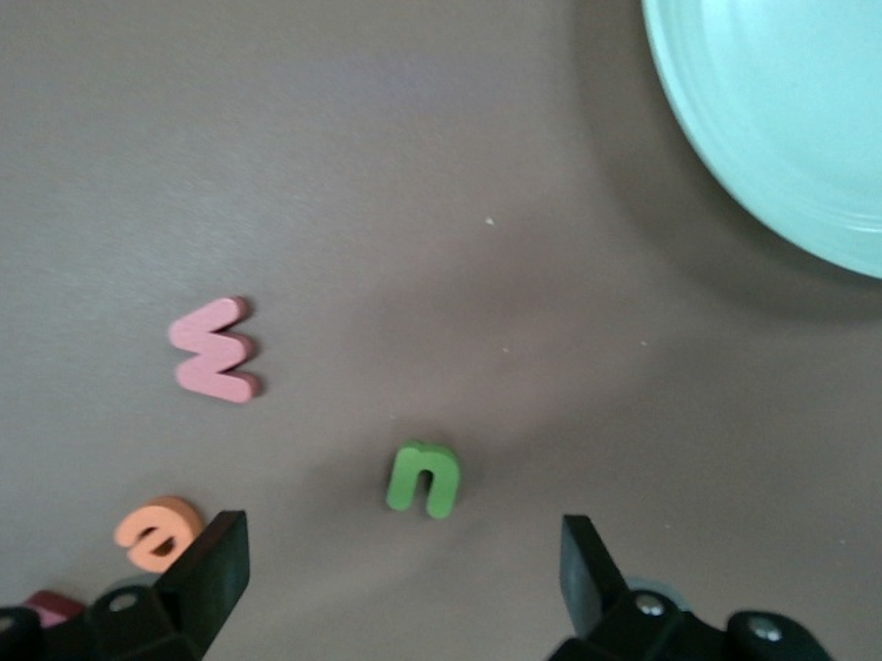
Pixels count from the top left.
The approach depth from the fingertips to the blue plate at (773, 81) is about 0.7 in.
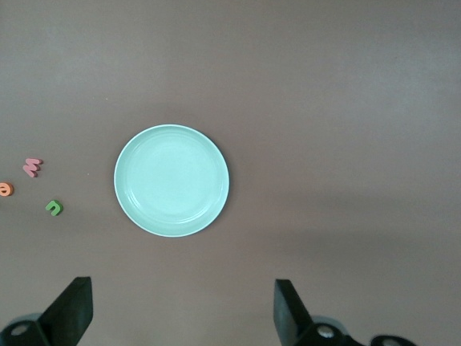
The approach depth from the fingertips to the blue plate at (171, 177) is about 15.4 in.
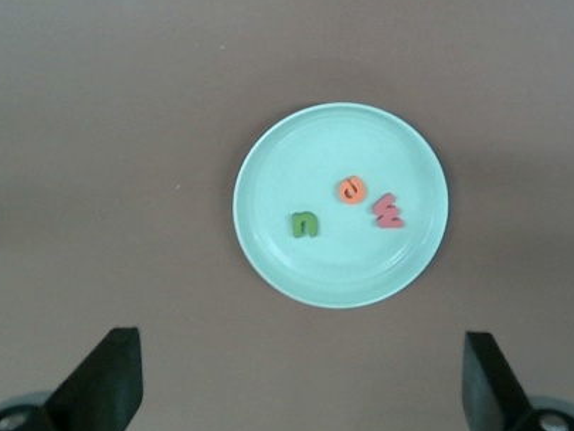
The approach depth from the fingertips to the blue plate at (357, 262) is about 14.4 in.
